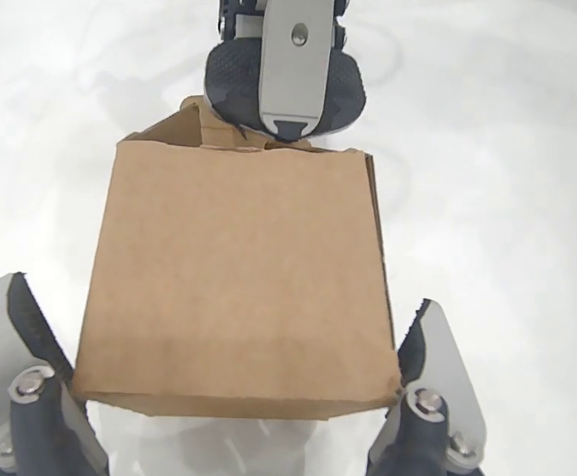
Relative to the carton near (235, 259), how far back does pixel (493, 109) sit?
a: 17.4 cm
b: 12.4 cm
a
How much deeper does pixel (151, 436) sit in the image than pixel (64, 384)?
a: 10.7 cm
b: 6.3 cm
b
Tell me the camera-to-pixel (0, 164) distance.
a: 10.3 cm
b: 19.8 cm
b
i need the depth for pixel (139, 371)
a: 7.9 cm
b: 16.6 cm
a
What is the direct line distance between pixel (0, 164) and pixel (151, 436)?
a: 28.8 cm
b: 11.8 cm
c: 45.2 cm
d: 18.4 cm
d
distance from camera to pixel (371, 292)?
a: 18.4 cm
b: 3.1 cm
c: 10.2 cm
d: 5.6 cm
c
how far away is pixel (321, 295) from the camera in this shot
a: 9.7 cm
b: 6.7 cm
a
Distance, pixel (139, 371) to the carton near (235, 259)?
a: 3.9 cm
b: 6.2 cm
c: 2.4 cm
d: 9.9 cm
a
